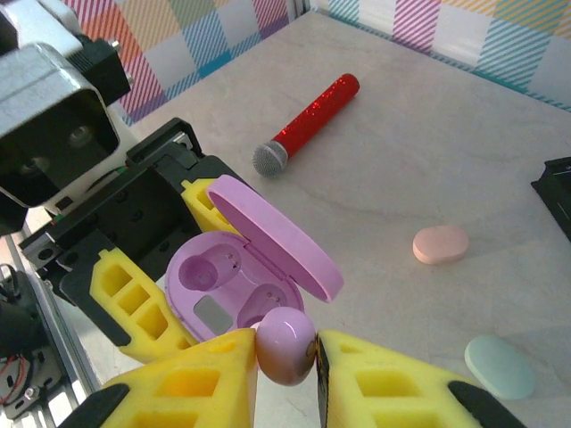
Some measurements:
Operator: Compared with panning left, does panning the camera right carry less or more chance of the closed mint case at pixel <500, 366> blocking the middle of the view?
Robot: more
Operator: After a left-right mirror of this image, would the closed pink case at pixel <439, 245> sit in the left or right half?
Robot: left
